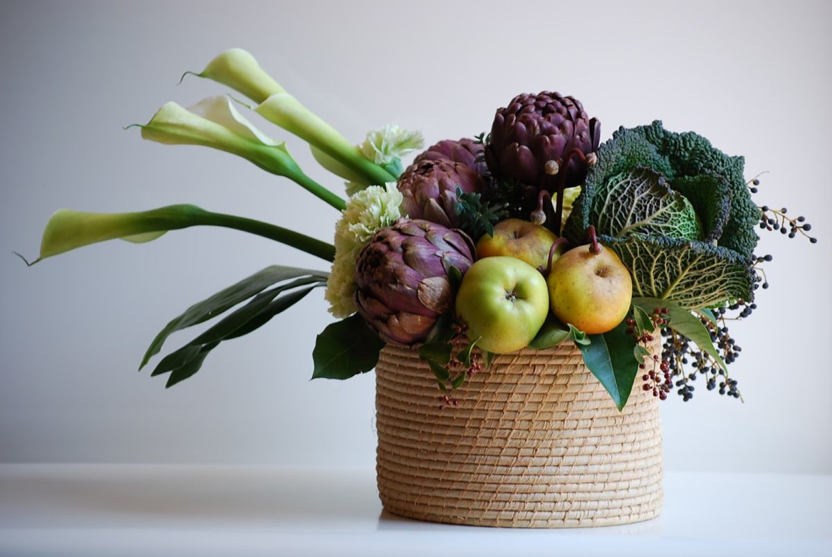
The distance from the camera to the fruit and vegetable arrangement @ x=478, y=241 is 42 inches.
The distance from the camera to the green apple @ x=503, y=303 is 38 inches.
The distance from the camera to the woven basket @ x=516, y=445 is 41 inches.
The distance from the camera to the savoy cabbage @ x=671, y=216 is 41 inches.
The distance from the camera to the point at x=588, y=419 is 41 inches.
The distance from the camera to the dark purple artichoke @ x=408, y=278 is 39 inches.
